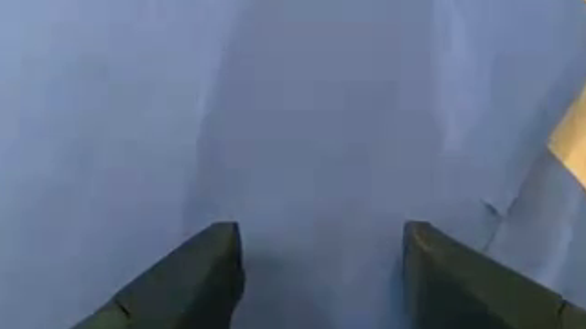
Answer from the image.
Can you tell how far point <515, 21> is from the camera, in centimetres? About 12.4 cm
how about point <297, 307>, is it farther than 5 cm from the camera Yes
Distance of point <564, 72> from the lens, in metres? About 0.122 m
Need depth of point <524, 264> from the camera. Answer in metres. About 0.115 m
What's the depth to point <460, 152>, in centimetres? About 11.9 cm
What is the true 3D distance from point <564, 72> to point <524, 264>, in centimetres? About 4.0 cm
